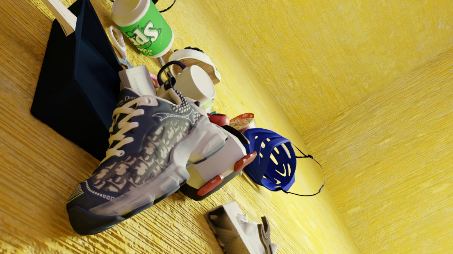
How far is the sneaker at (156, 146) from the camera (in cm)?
44.9
